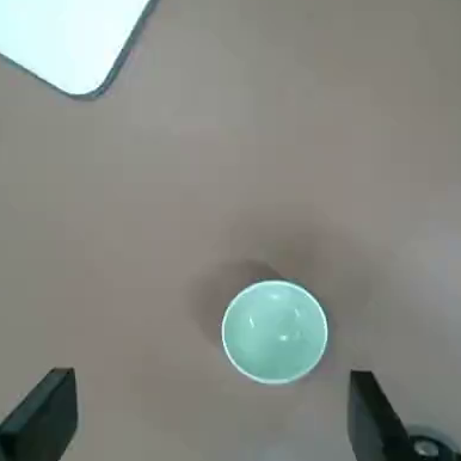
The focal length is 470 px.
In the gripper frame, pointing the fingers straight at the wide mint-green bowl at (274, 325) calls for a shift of 0.044 m right and 0.121 m down.
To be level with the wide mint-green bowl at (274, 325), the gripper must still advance 0.402 m.
